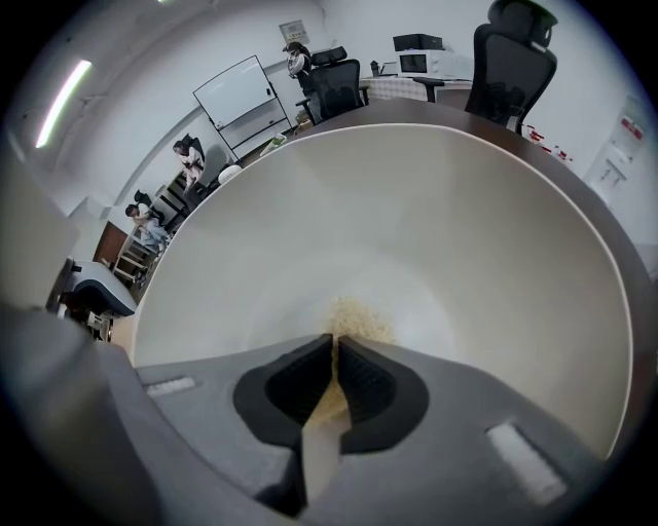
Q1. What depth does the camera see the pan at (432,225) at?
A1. I'd say 4.3 inches.

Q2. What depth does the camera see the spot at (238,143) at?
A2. I'd say 93.3 inches.

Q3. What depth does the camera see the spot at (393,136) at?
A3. I'd say 3.8 inches.

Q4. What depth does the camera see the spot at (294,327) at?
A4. I'd say 5.5 inches.

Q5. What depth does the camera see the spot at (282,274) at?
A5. I'd say 6.2 inches.

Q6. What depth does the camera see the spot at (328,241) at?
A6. I'd say 6.2 inches.

